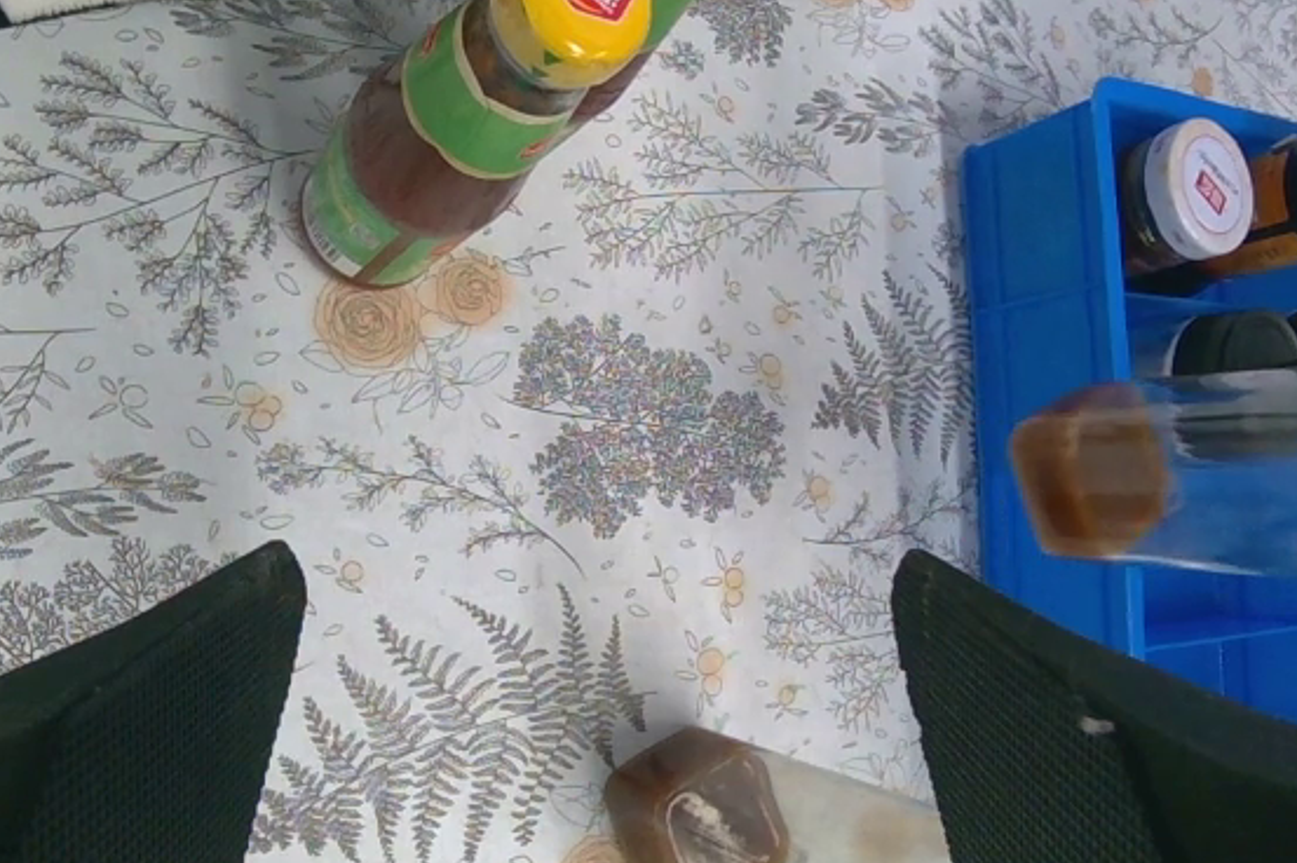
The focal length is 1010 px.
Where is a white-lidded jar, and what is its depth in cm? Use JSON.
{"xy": [1185, 177], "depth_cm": 43.2}
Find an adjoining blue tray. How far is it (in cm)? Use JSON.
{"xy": [1277, 641], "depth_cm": 53.7}
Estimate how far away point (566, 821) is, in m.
0.390
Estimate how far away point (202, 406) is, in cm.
34.2
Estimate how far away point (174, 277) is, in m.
0.341
